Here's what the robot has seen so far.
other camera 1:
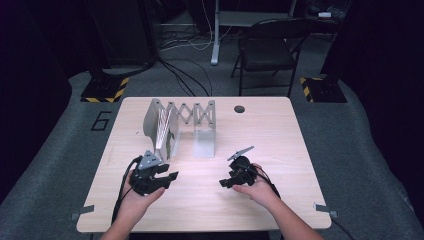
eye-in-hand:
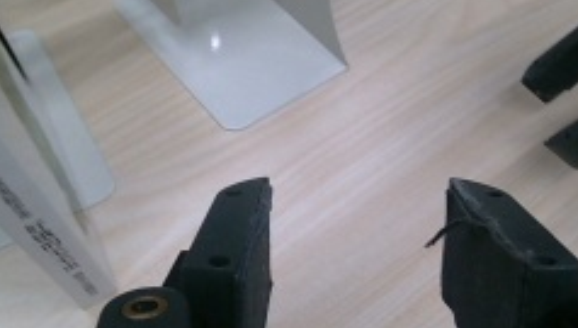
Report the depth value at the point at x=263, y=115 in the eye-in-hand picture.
29.6 cm
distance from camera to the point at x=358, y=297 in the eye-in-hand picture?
23.6 cm
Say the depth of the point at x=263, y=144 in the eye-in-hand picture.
28.5 cm
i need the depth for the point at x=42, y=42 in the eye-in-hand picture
32.6 cm
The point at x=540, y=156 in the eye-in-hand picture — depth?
28.3 cm
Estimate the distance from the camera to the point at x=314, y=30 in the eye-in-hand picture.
32.6 cm
